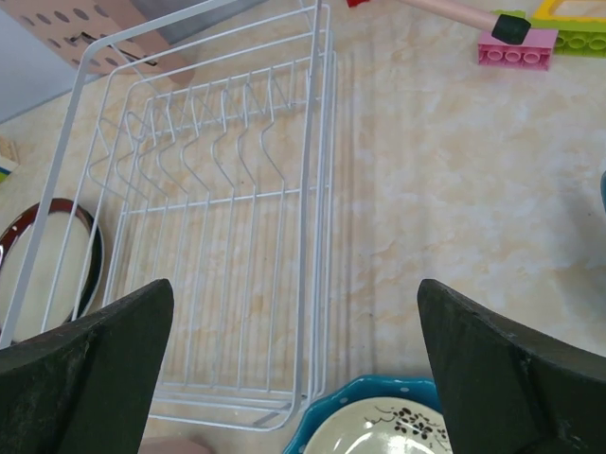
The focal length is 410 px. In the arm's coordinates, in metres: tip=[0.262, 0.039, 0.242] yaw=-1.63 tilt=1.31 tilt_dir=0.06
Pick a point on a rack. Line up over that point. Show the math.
Rack: pixel (204, 191)
Going straight down, the gripper lands at: (407, 356)
Error right in the image ≈ -0.224 m
Error up in the image ≈ 0.201 m
Image right, in the arm's axes = (cos(yaw), sin(yaw)) = (cos(-1.63), sin(-1.63)) = (-0.059, -0.998)
Image up, in the arm's axes = (-sin(yaw), cos(yaw)) = (0.998, -0.059)
Move = error right * image right + error up * image up = -0.224 * (-0.059, -0.998) + 0.201 * (0.998, -0.059) = (0.214, 0.212) m
New position = tip + move = (0.262, 0.039) + (0.214, 0.212) = (0.476, 0.251) m
Length of the move = sqrt(0.214^2 + 0.212^2) = 0.301 m
Lined up to begin with (within 0.02 m)? 0.301 >= 0.02, so no
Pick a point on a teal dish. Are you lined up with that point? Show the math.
Teal dish: pixel (416, 390)
Going straight down, the gripper lands at: (407, 356)
Error right in the image ≈ 0.008 m
Error up in the image ≈ -0.028 m
Image right, in the arm's axes = (cos(yaw), sin(yaw)) = (cos(-1.63), sin(-1.63)) = (-0.059, -0.998)
Image up, in the arm's axes = (-sin(yaw), cos(yaw)) = (0.998, -0.059)
Move = error right * image right + error up * image up = 0.008 * (-0.059, -0.998) + (-0.028) * (0.998, -0.059) = (-0.028, -0.006) m
New position = tip + move = (0.262, 0.039) + (-0.028, -0.006) = (0.234, 0.033) m
Length of the move = sqrt((-0.028)^2 + (-0.006)^2) = 0.029 m
Lined up (within 0.02 m)? 0.029 >= 0.02, so no
